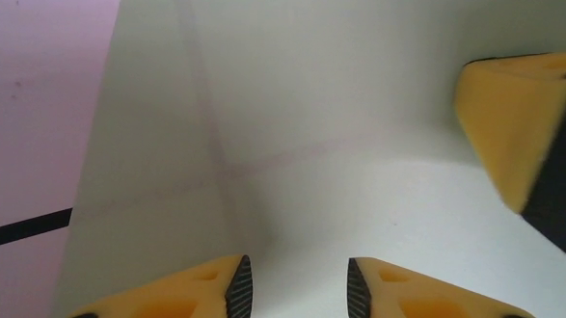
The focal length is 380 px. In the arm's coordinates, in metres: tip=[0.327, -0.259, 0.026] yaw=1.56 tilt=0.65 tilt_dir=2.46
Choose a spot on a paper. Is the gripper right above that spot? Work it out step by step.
Paper: at (354, 46)
Where the gripper would land: (272, 255)
Gap right in the image: about 0.026 m
Gap up in the image: about 0.063 m
Image right, in the arm's axes = (cos(yaw), sin(yaw)) = (cos(1.56), sin(1.56)) = (0.011, 1.000)
Image up, in the arm's axes = (-sin(yaw), cos(yaw)) = (-1.000, 0.011)
Move = gap right * image right + gap up * image up = 0.026 * (0.011, 1.000) + 0.063 * (-1.000, 0.011) = (-0.063, 0.027) m
Goal = tip + move = (0.327, -0.259) + (-0.063, 0.027) = (0.264, -0.232) m
Length of the move = sqrt((-0.063)^2 + 0.027^2) = 0.069 m
Lined up (within 0.02 m)? 0.069 >= 0.02, so no
